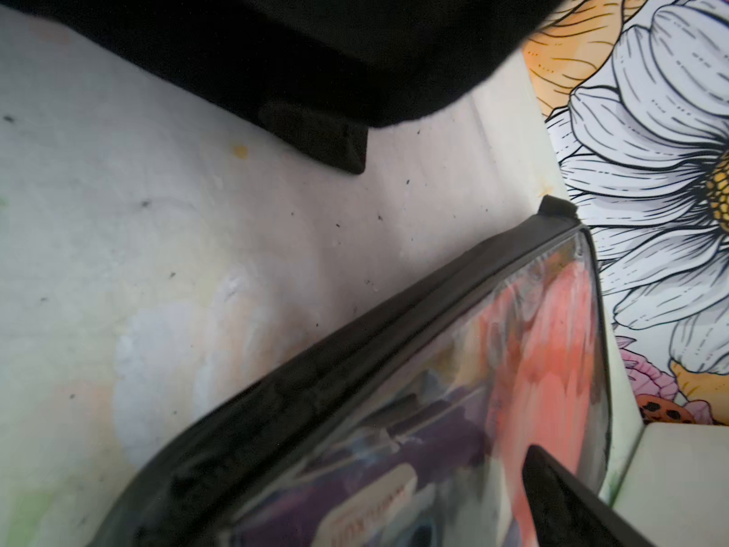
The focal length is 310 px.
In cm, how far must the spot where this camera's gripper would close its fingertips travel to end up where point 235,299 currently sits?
6.7

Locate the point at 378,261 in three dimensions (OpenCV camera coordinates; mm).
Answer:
(7, -5, 149)

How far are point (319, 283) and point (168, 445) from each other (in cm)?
7.0

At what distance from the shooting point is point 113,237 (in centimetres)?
9.2

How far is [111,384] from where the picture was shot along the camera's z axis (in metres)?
0.085

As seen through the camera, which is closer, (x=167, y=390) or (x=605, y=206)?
(x=167, y=390)

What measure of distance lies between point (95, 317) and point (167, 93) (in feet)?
0.237

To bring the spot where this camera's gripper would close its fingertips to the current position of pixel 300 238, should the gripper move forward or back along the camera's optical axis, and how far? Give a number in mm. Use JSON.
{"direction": "forward", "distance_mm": 34}

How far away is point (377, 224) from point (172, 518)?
123 millimetres

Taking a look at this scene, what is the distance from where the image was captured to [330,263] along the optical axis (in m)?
0.132

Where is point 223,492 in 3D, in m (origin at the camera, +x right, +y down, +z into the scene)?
(-0.030, 0.044, 0.065)

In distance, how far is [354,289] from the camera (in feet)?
0.450

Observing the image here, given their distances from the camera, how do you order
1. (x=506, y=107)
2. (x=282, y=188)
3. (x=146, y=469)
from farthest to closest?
(x=506, y=107), (x=282, y=188), (x=146, y=469)

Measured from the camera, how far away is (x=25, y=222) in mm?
82

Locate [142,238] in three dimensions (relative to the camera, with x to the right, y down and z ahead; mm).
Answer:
(-69, -10, 96)

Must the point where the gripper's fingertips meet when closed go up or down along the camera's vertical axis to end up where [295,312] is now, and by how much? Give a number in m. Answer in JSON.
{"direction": "up", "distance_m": 0.040}

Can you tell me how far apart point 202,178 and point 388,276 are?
8.7cm

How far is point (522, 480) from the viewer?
0.295 feet

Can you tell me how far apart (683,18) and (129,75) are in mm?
393

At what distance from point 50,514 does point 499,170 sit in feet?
0.908

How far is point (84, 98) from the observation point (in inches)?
3.67

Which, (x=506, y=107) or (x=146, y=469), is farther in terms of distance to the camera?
(x=506, y=107)

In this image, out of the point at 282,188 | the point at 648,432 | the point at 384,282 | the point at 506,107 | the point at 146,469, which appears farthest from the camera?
the point at 648,432

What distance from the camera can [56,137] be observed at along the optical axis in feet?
0.289

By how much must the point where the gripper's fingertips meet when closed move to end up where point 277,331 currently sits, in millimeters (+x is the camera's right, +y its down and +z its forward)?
(-34, -34, 21)

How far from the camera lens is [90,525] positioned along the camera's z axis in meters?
0.078

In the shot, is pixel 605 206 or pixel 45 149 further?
pixel 605 206
